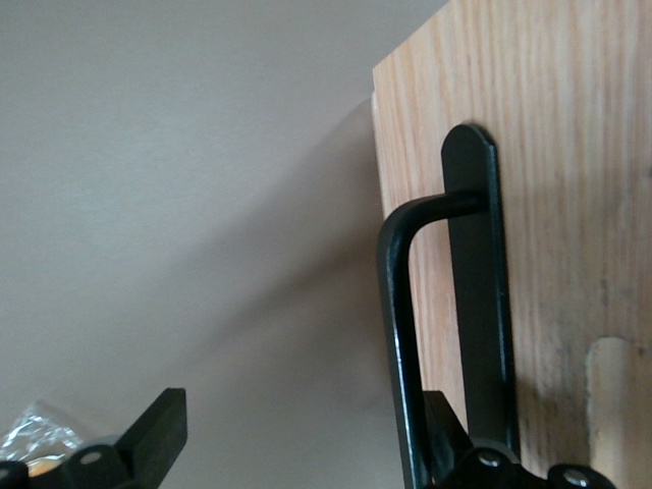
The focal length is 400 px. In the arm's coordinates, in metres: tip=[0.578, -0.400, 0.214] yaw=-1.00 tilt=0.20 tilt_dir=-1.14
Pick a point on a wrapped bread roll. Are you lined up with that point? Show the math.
Wrapped bread roll: pixel (24, 444)
Spot straight below the gripper: (269, 265)
Error right in the image ≈ -0.217 m
Error up in the image ≈ -0.146 m
Image right, in the arm's axes = (cos(yaw), sin(yaw)) = (cos(-1.00), sin(-1.00)) = (0.540, -0.841)
Image up, in the arm's axes = (-sin(yaw), cos(yaw)) = (0.841, 0.540)
Move = error right × image right + error up × image up = -0.217 × (0.540, -0.841) + (-0.146) × (0.841, 0.540) = (-0.240, 0.104) m
Target = tip + move = (0.578, -0.400) + (-0.240, 0.104) = (0.338, -0.296) m
Length of the move = √((-0.240)² + 0.104²) = 0.262 m
Lined up (within 0.02 m)? 0.262 ≥ 0.02, so no
